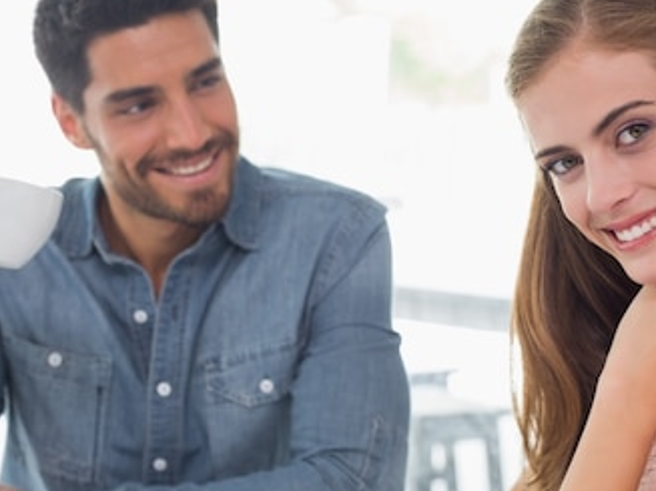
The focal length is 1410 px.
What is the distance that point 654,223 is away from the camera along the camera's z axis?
119cm

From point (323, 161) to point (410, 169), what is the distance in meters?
0.21

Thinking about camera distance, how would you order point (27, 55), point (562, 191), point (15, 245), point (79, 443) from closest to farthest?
1. point (562, 191)
2. point (15, 245)
3. point (79, 443)
4. point (27, 55)

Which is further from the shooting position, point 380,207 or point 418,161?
point 418,161

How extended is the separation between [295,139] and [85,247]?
44.6 inches

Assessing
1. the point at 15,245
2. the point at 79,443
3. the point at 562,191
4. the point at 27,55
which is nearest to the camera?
the point at 562,191

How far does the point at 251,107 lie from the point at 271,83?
2.6 inches

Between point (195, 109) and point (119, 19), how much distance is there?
0.16 meters

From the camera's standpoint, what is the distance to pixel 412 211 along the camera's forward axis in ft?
10.4

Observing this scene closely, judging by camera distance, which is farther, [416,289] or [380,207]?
[416,289]

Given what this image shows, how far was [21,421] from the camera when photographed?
196 centimetres

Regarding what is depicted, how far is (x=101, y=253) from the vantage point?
194 centimetres

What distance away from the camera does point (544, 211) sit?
142 cm

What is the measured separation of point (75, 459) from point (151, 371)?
16cm

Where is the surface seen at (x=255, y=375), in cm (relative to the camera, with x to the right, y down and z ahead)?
(-10, 17, 187)

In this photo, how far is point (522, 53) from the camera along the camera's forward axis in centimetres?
125

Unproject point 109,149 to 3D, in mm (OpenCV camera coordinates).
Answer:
(-300, -132, 1974)

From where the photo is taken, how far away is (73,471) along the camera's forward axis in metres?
1.92

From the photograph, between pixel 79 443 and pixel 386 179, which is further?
pixel 386 179

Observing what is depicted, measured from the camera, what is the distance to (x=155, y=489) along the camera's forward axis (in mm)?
1664

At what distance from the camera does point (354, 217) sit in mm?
1955

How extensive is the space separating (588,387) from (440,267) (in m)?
1.73

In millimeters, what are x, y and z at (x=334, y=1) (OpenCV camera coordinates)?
(14, -522, 3048)
